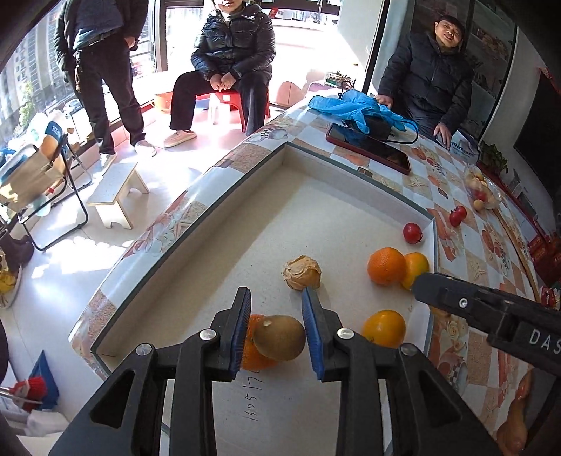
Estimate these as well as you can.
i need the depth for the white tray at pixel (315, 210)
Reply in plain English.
In camera coordinates, the white tray at pixel (315, 210) has a depth of 0.227 m.
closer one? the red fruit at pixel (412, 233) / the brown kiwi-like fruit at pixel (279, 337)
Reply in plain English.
Weighing the red fruit at pixel (412, 233) against the brown kiwi-like fruit at pixel (279, 337) for camera distance, the nearer is the brown kiwi-like fruit.
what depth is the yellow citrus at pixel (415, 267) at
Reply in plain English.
The picture puts the yellow citrus at pixel (415, 267) at a depth of 0.166 m.
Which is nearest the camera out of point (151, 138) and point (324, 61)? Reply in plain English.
Point (151, 138) and point (324, 61) differ in depth, and the closer of them is point (324, 61).
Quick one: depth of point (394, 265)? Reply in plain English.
From the viewpoint of this photo, point (394, 265) is 0.160 m away.
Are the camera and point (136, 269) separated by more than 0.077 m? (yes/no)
yes
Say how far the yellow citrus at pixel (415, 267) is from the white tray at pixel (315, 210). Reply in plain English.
The actual distance between the yellow citrus at pixel (415, 267) and the white tray at pixel (315, 210) is close to 0.119 m.
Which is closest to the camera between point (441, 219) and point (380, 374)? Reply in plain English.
Between point (441, 219) and point (380, 374), the one that comes first in depth is point (380, 374).
